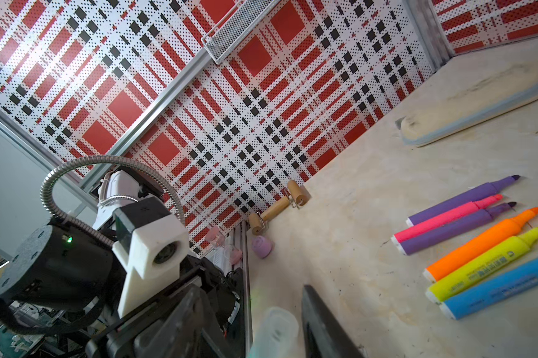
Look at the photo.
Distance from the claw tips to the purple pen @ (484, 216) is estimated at thirty centimetres.
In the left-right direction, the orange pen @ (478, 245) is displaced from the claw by twenty-four centimetres to the right.
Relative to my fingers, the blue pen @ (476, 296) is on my right.
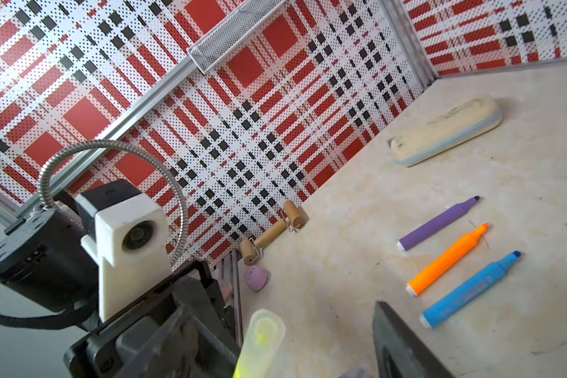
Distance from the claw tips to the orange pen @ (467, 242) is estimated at thirty-one centimetres.
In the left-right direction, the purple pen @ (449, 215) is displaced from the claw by twenty-two centimetres to the right.
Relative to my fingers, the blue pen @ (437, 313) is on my right.
